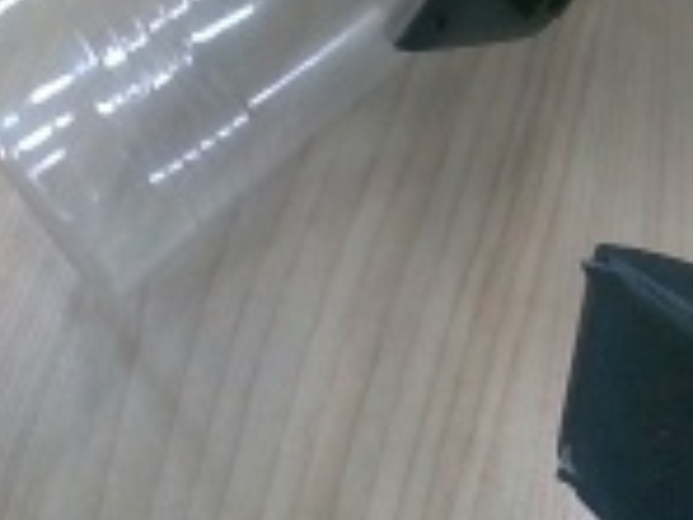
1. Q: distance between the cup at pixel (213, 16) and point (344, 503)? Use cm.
Estimated: 9.3 centimetres.
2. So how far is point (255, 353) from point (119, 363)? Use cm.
It comes to 2.9 centimetres.
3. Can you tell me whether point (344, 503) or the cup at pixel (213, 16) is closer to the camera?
The cup at pixel (213, 16) is nearer.
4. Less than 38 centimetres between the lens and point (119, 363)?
Yes.
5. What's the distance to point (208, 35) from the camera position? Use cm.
Depth: 15.9 centimetres.
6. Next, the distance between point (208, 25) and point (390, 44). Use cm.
Around 3.5 centimetres.
